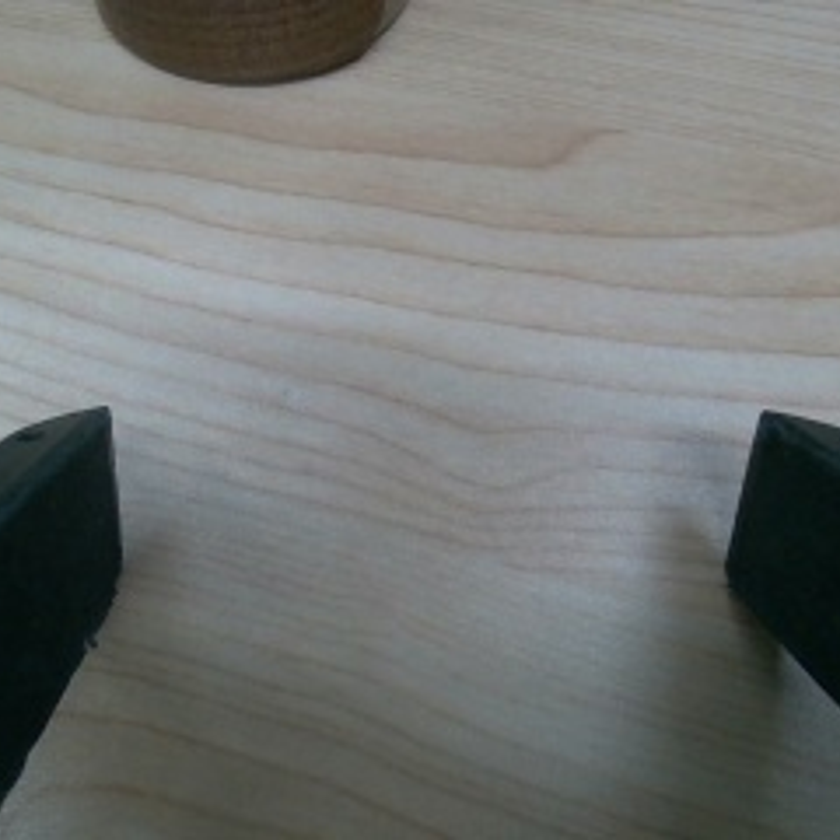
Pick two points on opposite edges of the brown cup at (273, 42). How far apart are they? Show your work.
True span ≈ 4.7 cm
Opposite edges: (124, 42), (369, 42)
Span in pixels = 369 - 124 = 245 px
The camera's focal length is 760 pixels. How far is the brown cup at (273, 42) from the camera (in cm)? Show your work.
Depth = focal length × true span / span in pixels = 760 × 4.7 / 245 = 14.6 cm
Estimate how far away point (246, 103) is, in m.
0.142
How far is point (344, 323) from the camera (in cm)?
11.9
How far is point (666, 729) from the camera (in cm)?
9.2
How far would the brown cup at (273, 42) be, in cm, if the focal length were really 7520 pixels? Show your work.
Depth = focal length × true span / span in pixels = 7520 × 4.7 / 245 = 144.3 cm
